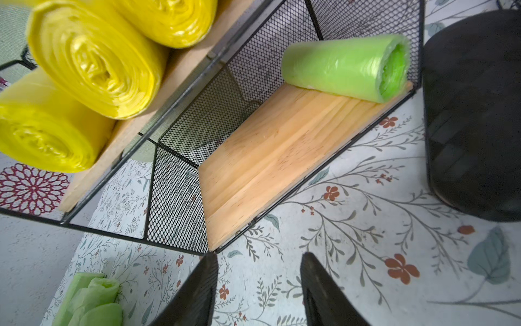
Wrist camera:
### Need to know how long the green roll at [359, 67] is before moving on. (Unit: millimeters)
Maybe 140 millimeters.

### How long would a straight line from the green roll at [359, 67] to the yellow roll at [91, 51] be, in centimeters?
Best guess: 19.0 centimeters.

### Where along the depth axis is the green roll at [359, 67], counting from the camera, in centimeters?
Roughly 16.6 centimeters from the viewpoint.

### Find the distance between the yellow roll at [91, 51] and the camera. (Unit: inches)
Estimated at 3.3 inches.

